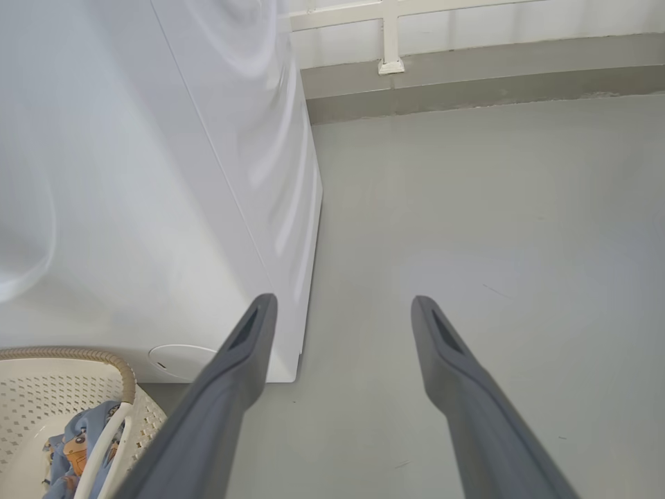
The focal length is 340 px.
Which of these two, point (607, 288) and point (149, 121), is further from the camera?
point (607, 288)

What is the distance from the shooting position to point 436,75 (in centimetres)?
74.6

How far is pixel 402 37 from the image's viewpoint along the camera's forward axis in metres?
0.842

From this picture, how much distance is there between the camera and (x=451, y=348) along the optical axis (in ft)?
0.271

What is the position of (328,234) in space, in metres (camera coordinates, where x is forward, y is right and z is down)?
(0.549, -0.005, -0.024)

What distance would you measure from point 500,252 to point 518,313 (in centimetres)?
9.9

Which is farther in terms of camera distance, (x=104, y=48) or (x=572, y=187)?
(x=572, y=187)

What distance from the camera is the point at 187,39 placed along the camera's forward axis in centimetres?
18.6

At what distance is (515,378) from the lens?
35.8cm

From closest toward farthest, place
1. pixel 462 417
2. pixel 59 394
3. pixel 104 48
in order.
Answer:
pixel 462 417, pixel 104 48, pixel 59 394

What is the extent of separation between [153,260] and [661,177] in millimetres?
712

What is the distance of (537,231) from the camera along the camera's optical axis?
488 mm

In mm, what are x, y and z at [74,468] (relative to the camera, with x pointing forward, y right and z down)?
(301, -236, 201)

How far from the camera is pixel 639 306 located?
1.261 ft

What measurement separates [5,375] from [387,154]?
0.657m

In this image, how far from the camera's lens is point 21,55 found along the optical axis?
13.8 centimetres

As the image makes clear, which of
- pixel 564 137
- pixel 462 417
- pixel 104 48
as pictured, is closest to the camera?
pixel 462 417

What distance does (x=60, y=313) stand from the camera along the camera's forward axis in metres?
0.291

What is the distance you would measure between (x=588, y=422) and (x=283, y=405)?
30.6cm

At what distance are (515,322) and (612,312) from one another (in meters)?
0.110

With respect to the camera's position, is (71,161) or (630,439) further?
(630,439)

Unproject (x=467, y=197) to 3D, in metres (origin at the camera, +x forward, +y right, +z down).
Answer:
(0.557, 0.223, -0.085)

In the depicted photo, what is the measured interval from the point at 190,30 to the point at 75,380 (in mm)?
379
